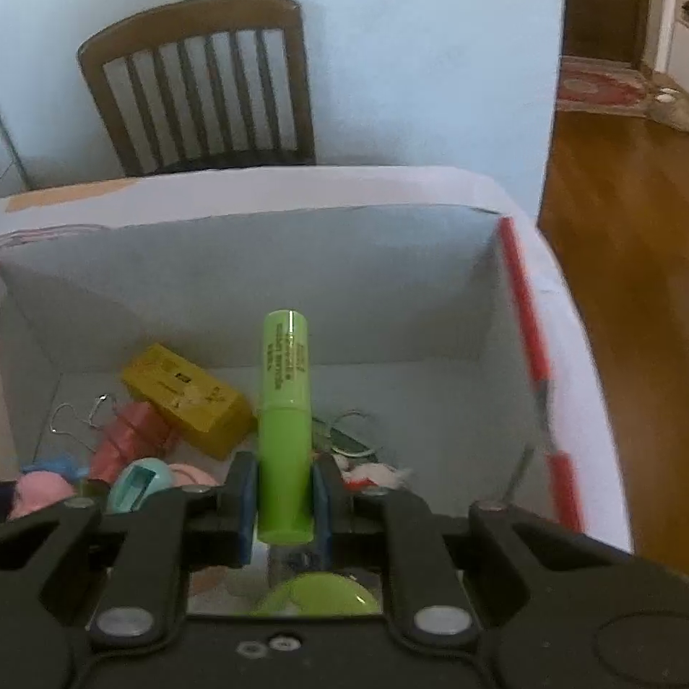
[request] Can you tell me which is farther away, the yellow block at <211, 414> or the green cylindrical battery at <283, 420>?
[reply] The yellow block, by depth.
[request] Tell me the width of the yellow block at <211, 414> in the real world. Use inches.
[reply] About 1.3 in.
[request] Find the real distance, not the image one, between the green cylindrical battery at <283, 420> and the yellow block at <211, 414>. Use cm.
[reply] I get 14.0 cm.
